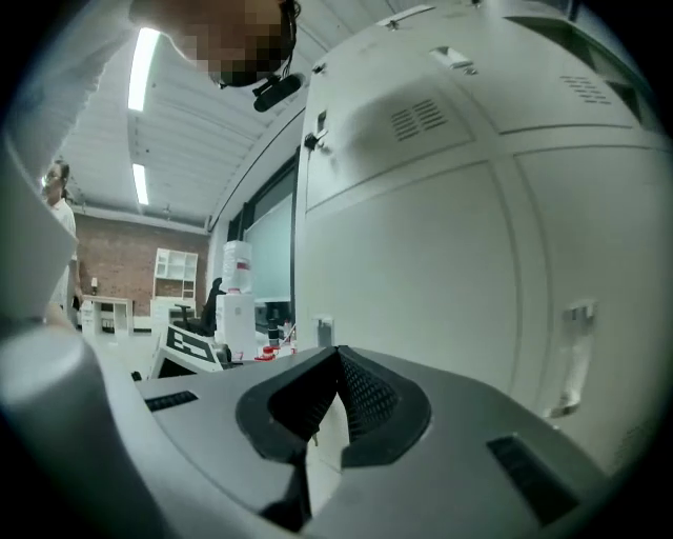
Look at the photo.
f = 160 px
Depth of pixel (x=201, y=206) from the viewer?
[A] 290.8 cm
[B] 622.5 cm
A
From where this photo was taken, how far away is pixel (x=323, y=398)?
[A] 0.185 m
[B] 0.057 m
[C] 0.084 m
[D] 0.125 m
C
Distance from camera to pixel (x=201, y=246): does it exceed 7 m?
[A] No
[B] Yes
A
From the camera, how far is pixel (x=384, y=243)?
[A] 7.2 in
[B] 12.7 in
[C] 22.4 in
A
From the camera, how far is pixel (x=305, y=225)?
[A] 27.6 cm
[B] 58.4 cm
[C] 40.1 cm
A
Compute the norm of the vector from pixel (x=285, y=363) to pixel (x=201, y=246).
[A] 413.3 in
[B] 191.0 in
B
